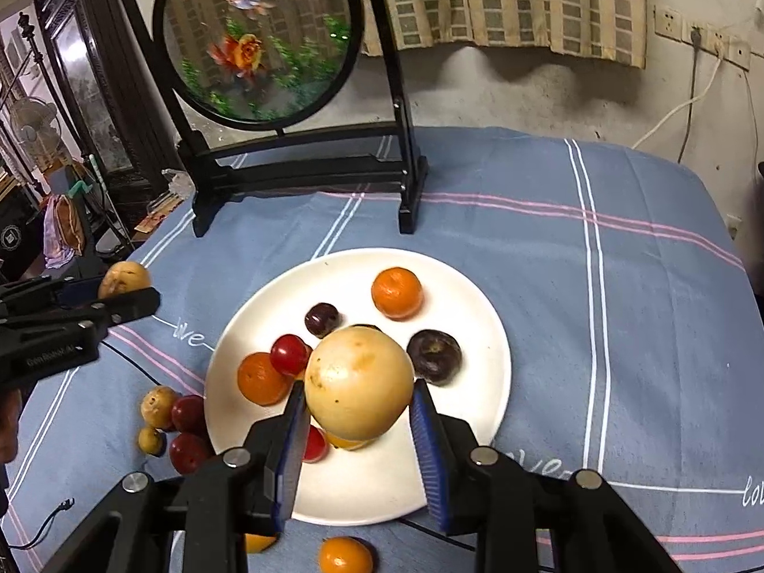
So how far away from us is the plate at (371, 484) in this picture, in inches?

9.1in or so.

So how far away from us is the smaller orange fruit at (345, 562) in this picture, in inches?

7.1in or so.

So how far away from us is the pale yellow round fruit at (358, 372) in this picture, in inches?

4.0in or so.

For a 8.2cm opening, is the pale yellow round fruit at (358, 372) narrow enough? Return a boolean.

true

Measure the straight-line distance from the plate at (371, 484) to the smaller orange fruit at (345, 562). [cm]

Straight line: 6.4cm.

